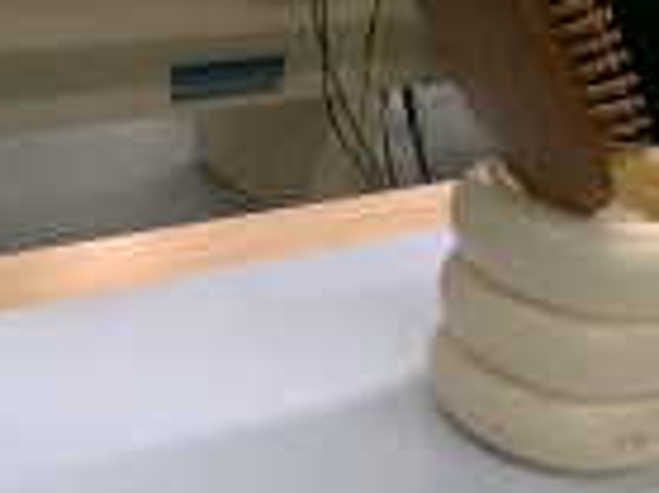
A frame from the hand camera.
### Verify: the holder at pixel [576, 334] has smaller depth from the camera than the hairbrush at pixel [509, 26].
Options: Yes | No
No

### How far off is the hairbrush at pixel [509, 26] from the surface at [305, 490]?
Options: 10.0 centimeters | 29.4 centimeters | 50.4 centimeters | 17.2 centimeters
17.2 centimeters

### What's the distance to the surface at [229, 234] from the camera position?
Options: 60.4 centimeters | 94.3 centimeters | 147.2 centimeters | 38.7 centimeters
60.4 centimeters

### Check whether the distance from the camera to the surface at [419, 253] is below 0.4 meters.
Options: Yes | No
No

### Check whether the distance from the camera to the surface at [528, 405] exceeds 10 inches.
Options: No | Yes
Yes

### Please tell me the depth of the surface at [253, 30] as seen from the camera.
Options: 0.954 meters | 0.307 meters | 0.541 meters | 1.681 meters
1.681 meters

